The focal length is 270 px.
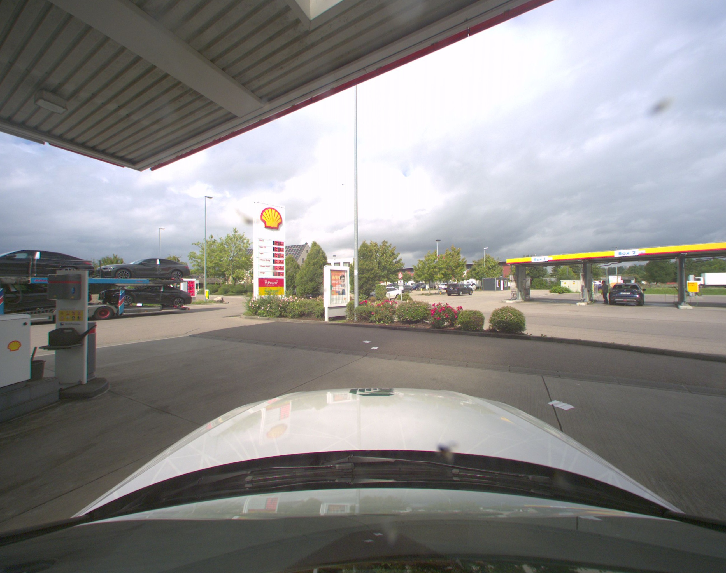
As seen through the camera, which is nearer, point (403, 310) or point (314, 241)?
point (403, 310)

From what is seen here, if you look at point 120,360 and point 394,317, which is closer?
point 120,360

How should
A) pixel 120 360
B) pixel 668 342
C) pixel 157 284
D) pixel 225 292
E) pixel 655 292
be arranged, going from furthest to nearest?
pixel 225 292 > pixel 655 292 > pixel 157 284 > pixel 668 342 > pixel 120 360

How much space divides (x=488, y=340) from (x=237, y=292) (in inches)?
2149

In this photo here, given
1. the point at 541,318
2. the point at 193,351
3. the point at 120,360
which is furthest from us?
the point at 541,318

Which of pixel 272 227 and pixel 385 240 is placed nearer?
pixel 272 227

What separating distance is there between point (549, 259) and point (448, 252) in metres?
21.4

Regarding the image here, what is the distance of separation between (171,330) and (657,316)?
72.4ft

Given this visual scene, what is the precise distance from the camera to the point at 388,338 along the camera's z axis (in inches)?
324

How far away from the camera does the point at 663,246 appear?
55.9 feet

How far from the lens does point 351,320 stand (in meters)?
12.8

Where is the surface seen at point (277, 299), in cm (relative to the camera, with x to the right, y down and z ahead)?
(-515, 80, 1546)

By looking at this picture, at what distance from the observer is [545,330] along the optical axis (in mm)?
10151

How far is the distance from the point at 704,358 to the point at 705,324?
26.4 ft

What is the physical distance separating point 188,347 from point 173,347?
41cm

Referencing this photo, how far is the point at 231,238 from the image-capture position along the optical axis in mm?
60759

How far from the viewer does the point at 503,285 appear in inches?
1984

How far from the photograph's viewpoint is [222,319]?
1523cm

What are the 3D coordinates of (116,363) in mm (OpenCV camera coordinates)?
(-5508, 1691, 5945)

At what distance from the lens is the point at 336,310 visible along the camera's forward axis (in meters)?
13.6

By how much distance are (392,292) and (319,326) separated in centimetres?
1931

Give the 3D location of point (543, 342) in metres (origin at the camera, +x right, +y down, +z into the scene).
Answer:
(4.64, 1.51, 7.17)

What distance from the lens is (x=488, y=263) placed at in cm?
5107
